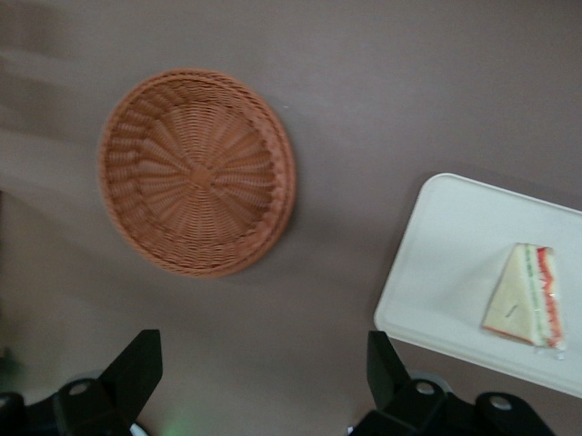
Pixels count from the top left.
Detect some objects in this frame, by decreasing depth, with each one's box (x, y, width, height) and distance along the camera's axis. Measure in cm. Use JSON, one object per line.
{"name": "round wicker basket", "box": [99, 69, 197, 208], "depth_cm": 53.5}
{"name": "white tray", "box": [375, 173, 207, 225], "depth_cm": 51.2}

